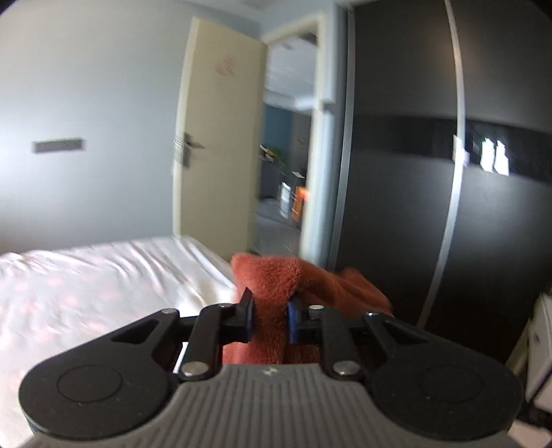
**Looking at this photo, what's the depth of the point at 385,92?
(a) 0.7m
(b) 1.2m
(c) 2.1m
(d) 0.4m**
b

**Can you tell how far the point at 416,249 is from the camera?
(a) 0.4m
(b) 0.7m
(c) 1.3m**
c

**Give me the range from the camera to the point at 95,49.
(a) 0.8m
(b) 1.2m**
b

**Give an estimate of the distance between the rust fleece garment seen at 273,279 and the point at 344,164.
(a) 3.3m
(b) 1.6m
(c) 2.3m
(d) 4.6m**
b

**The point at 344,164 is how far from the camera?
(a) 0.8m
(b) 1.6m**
b

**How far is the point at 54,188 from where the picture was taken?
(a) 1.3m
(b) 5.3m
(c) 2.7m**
a

